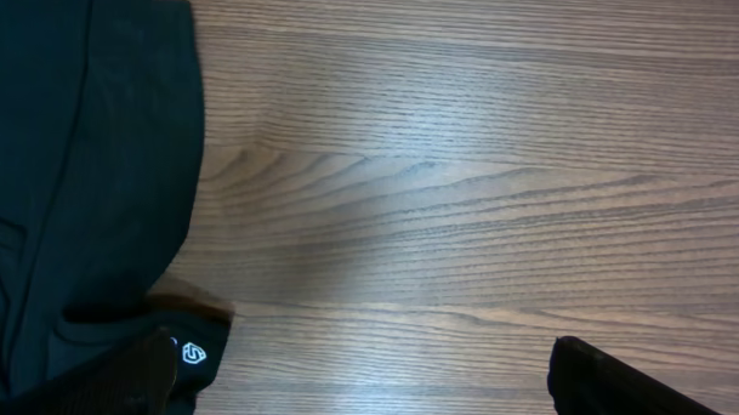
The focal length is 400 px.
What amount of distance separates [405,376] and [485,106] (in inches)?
9.22

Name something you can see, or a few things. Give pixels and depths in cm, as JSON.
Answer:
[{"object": "small white logo", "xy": [194, 353], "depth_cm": 30.7}]

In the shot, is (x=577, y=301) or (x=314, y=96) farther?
(x=577, y=301)

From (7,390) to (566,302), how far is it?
0.45 metres

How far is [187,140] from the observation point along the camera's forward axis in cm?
29.4

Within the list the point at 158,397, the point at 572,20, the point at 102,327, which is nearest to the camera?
the point at 158,397

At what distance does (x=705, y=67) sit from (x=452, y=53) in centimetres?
20.8

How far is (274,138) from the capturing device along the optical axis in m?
0.30

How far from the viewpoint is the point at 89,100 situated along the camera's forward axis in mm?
282

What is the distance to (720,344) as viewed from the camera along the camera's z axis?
1.152ft

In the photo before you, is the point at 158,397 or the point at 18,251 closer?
the point at 158,397

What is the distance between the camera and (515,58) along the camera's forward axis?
0.31 meters

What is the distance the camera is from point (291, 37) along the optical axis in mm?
296

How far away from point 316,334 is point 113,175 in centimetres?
19.8

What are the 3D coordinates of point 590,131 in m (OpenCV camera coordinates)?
(0.179, -0.061, 0.320)

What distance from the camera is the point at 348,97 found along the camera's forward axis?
0.30 m

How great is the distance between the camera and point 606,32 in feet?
1.02

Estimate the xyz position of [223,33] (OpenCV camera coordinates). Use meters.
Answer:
(-0.109, -0.130, 0.292)
